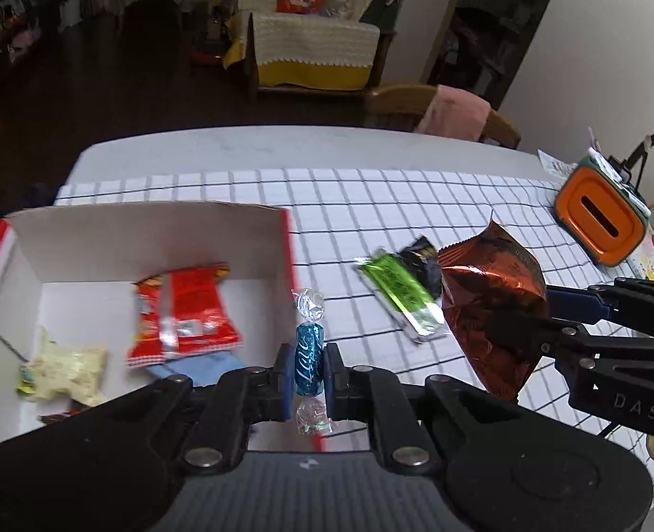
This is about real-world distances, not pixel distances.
how far between the spot at pixel (60, 404) and the spot at pixel (454, 282)
A rough figure will do. Say it as you would aloud.
Answer:
three hundred thirty-two millimetres
Find the distance between the spot at pixel (412, 307) and the camera. A rough figure will do. Say it as you would aloud.
Answer:
three hundred seventy-four millimetres
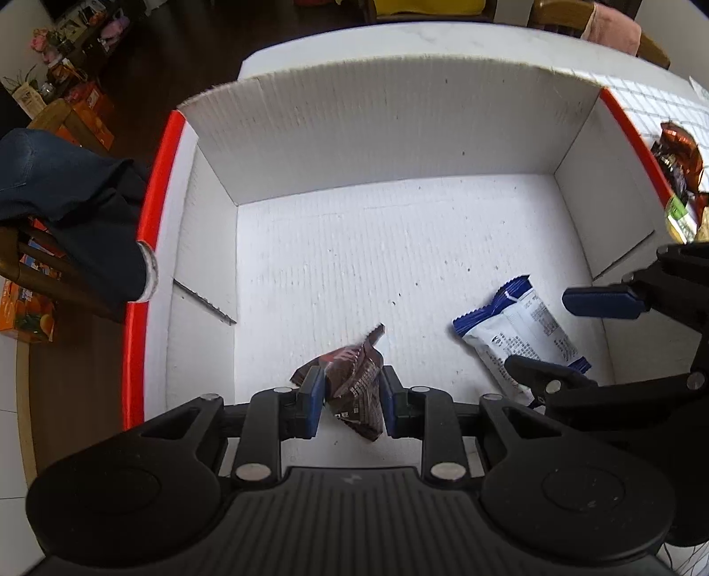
how far between the spot at pixel (442, 388) and the spot at pixel (451, 292)
A rough figure will do. Say it as you would aloud.
Answer:
sixty-three millimetres
Find the distance between the spot at pixel (451, 292) and the camera. A rough figure will do. Say it as you would aloud.
Answer:
two hundred fourteen millimetres
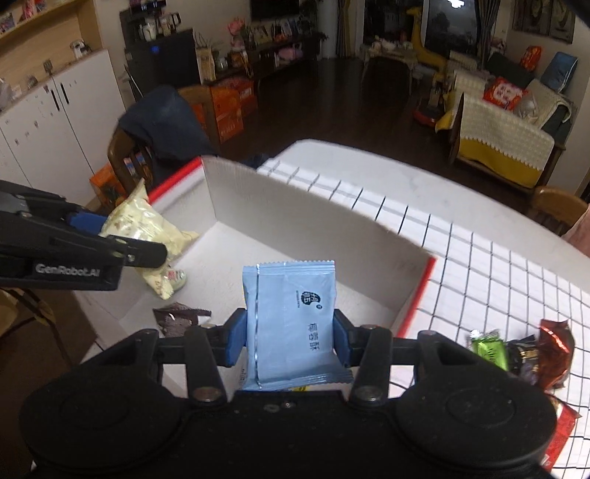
how far between the spot at pixel (140, 73) and the spot at pixel (488, 150)
A rough figure will do. Say it as you would aloud.
Answer:
two thousand four hundred seventy-one millimetres
Find the distance between the spot at pixel (140, 73) and the camera. A rough figure will do. Say it as you would aloud.
Answer:
one thousand four hundred eighty-eight millimetres
